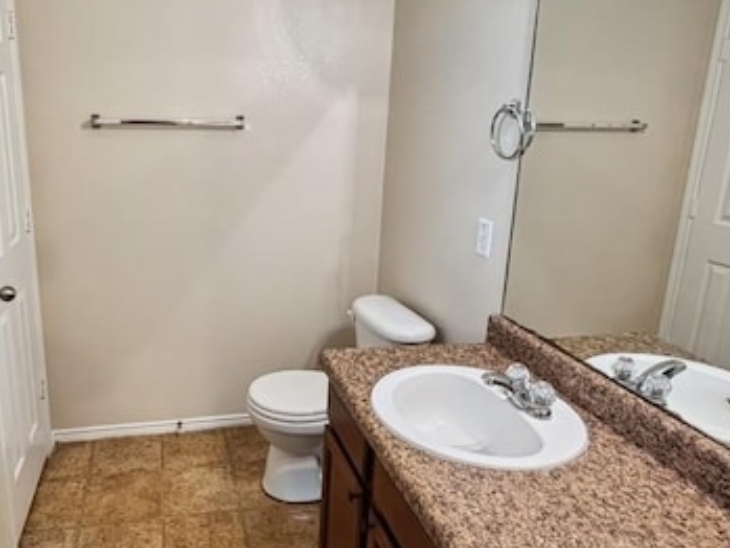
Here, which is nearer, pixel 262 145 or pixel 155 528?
pixel 155 528

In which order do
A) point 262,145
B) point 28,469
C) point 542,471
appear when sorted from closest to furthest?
point 542,471 → point 28,469 → point 262,145

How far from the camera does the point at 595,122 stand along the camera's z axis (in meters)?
1.57

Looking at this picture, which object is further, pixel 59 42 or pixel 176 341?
pixel 176 341

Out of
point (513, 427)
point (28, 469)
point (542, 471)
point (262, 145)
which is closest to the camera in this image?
point (542, 471)

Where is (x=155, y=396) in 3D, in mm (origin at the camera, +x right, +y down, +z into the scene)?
(-987, 575, 2566)

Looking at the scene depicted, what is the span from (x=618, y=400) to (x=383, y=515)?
0.58 metres

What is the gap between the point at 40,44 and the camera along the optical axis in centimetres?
200

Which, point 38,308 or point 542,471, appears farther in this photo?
point 38,308

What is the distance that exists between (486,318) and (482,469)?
803mm

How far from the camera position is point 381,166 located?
2.63 m

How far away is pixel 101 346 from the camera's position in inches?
94.8

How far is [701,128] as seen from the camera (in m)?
1.26

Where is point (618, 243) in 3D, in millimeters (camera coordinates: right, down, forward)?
(583, -75, 1514)

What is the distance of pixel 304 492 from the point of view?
2.29 metres

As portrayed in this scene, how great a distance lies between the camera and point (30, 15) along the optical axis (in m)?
1.96

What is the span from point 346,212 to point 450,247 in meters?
0.67

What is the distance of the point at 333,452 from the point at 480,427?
0.42 m

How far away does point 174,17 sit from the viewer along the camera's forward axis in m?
2.15

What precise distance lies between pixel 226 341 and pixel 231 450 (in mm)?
490

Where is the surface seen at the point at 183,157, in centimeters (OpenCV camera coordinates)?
(-77, -49, 231)

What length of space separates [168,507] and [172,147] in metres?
1.44

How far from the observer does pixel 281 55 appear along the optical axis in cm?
234
